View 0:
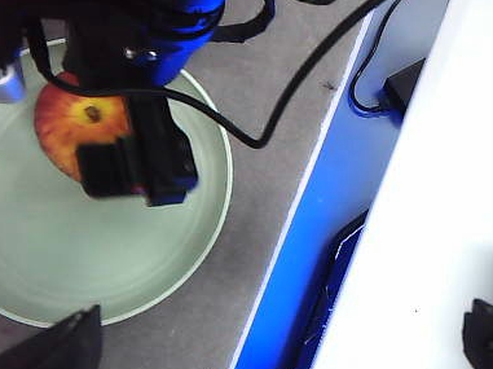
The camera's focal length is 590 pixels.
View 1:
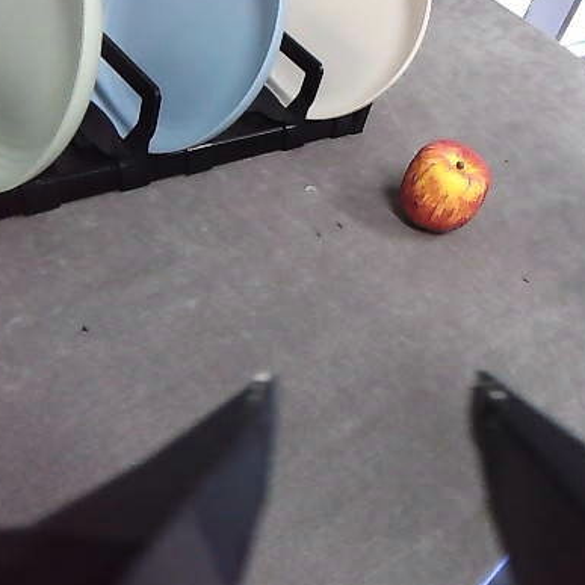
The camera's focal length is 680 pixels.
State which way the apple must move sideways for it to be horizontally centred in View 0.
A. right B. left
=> A.
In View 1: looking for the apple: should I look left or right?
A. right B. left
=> A.
